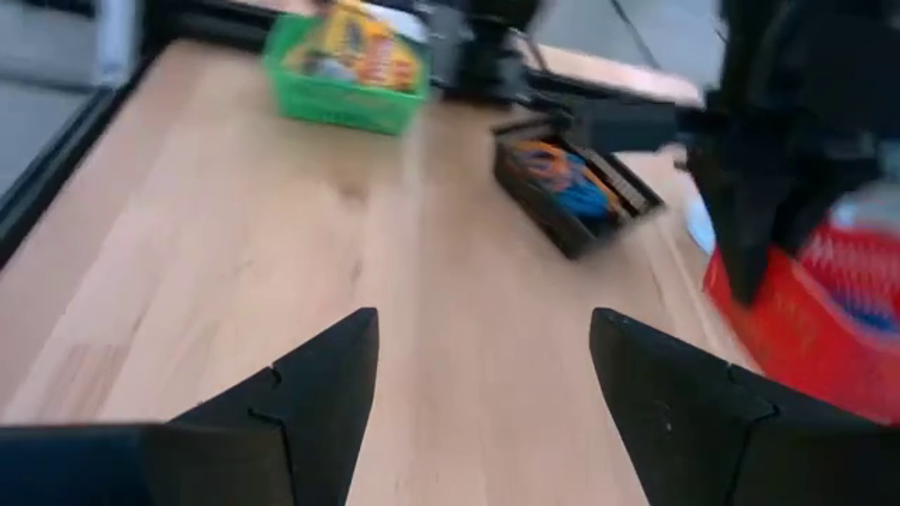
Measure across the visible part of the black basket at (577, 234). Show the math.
True size ≈ 14.6 cm
Edge pixels: (519, 124), (616, 231)
Apparent size = √((616 − 519)² + (231 − 124)²) = 144 px
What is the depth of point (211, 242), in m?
0.356
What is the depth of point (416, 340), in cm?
34.5
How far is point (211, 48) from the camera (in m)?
0.510
